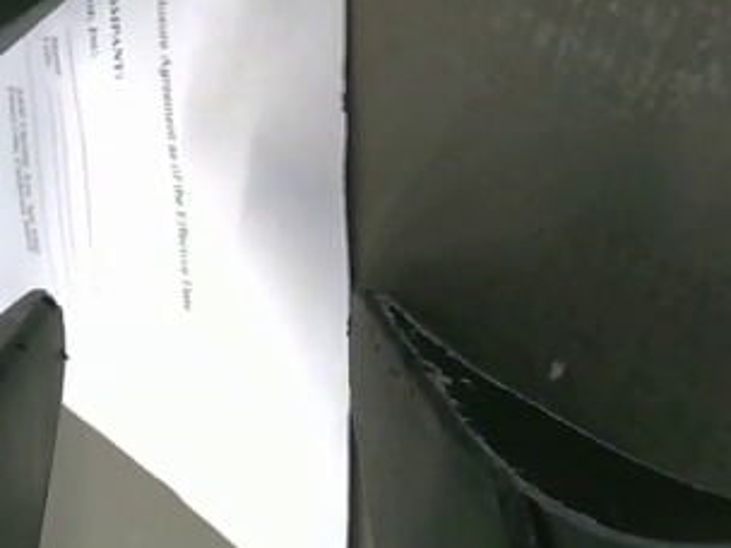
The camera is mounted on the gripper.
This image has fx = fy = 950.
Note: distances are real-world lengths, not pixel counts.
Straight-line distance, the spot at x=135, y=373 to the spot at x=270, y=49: 9.7 centimetres.
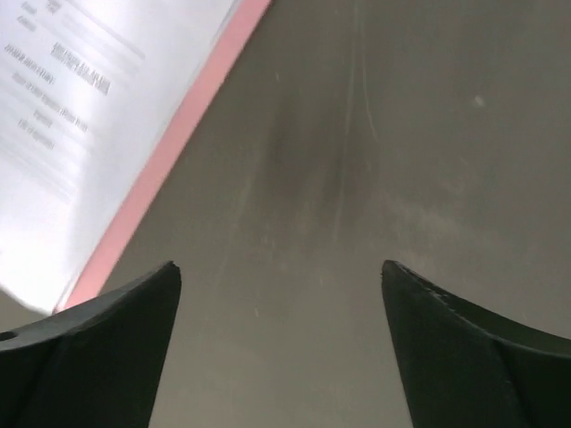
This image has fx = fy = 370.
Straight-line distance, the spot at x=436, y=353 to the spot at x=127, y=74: 23.8 centimetres.
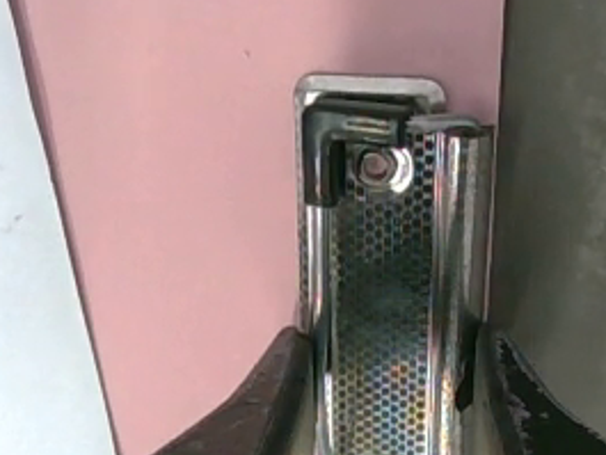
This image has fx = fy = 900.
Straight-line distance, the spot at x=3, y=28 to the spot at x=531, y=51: 8.0 centimetres.
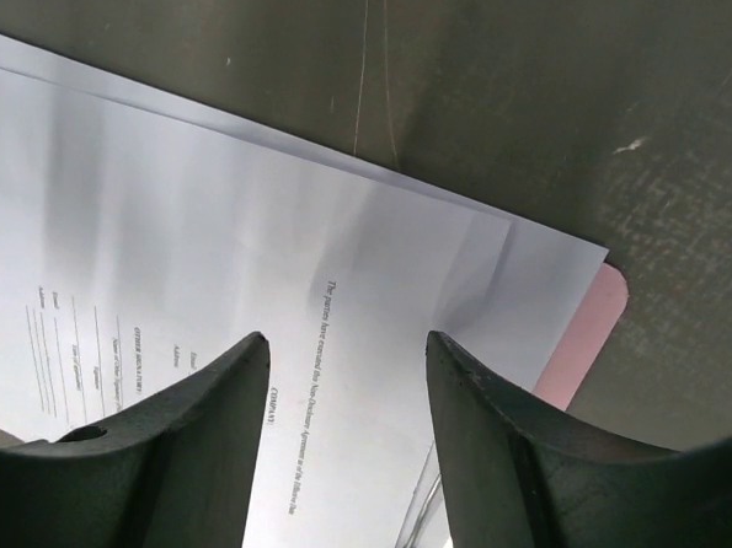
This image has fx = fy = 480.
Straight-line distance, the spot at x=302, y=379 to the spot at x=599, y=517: 14.5 centimetres.
